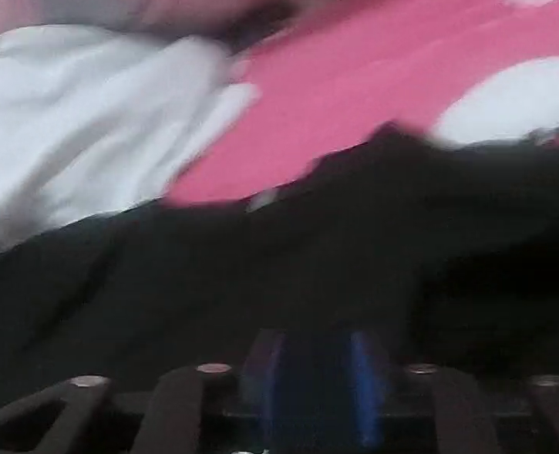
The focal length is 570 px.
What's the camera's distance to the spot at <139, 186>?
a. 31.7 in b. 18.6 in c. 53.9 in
b
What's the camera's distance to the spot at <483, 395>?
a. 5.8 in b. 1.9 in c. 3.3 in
c
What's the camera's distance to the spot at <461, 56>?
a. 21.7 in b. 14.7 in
b
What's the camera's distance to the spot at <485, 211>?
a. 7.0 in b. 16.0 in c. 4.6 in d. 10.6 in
d
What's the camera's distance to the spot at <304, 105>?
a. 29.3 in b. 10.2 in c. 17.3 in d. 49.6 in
c
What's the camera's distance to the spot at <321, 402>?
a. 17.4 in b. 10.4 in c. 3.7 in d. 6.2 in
c
